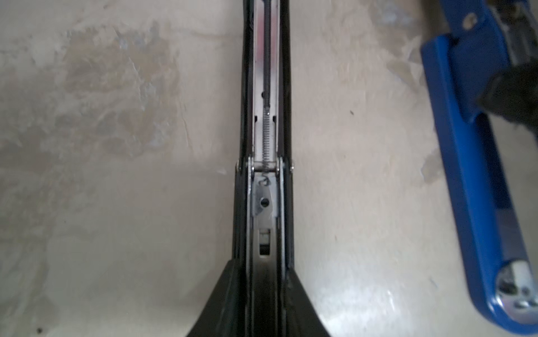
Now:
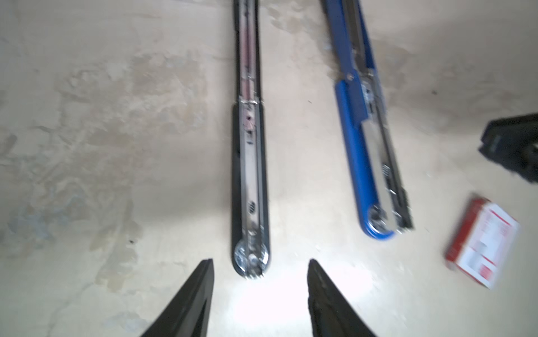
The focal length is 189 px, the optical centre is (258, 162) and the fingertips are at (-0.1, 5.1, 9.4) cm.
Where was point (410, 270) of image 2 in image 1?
out of view
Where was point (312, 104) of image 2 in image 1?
[356, 116]
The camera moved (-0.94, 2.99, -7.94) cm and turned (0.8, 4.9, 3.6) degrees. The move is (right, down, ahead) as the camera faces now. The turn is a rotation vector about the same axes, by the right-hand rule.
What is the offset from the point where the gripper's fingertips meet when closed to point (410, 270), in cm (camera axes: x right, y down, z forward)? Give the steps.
Match in image 1: out of view, so can't triangulate
Estimated depth ≈ 18.6 cm
Right of the camera ≈ 15.1 cm
Down from the camera ≈ 10.0 cm
From the fingertips = (right, down, depth) - fingertips = (15.1, 10.0, 18.6) - (-0.1, 5.1, 9.4) = (15.2, 4.9, 9.2) cm
If I closed now, would that point be between the fingertips? no
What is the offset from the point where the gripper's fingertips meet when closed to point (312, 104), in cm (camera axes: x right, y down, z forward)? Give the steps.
Match in image 1: (356, 116)
Lens distortion: small
Without the rotation = (356, 116) rotated by (-0.8, -4.9, -3.6) degrees = (333, 115)
Parallax in x = 333 - 312 = 21 px
Pixels from centre = 333 - 258 = 75 px
Depth = (focal length × move right - pixels from centre × move ahead) / parallax = (189 × (-0.94) - 75 × (-7.94)) / 21 = (-177.66 - (-595.5)) / 21 = 417.84 / 21 = 19.9 cm
Right of the camera ≈ 5.7 cm
Down from the camera ≈ -5.8 cm
From the fingertips = (right, down, depth) - fingertips = (5.7, -5.8, 19.9) - (-0.1, 5.1, 9.4) = (5.8, -10.9, 10.5) cm
If I closed now, would that point be between the fingertips? no
